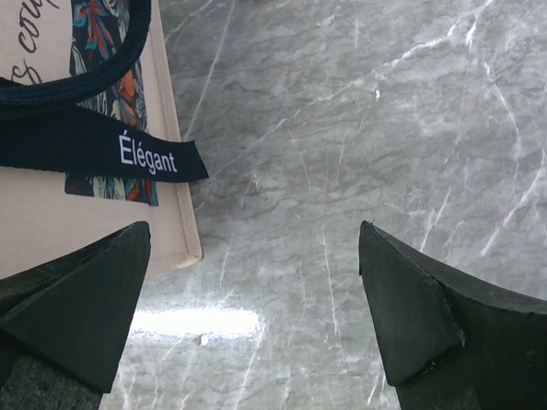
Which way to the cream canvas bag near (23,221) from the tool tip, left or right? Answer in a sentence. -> Relative to the gripper, the cream canvas bag near (23,221) is on the left.
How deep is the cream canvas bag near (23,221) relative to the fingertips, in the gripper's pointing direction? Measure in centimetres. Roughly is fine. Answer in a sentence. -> The along-axis distance from the fingertips to the cream canvas bag near (23,221) works out to 1 centimetre.
